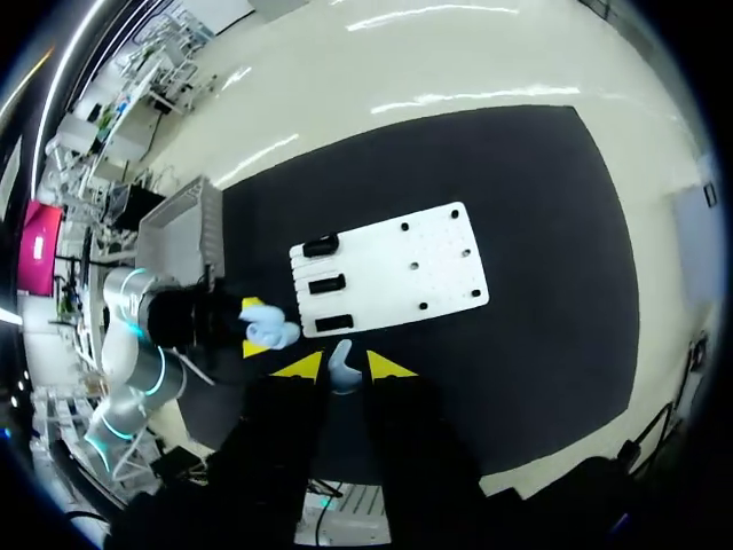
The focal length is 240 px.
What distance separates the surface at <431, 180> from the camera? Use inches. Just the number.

14.2

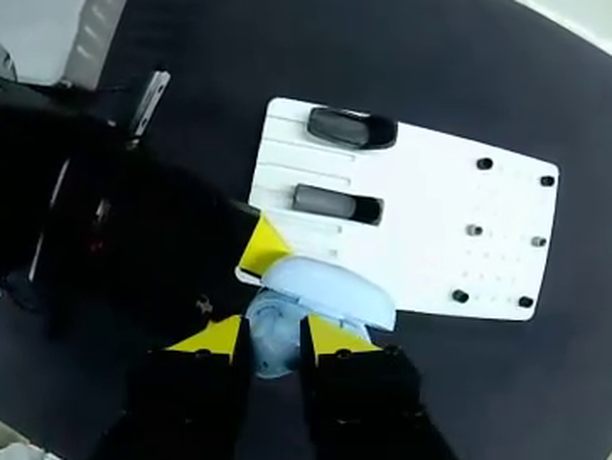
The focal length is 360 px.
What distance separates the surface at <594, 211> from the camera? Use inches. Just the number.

12.3

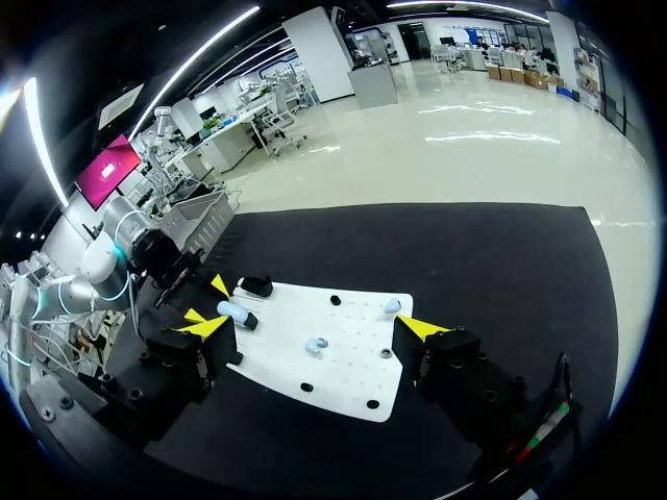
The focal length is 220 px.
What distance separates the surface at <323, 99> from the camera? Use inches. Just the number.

172.1

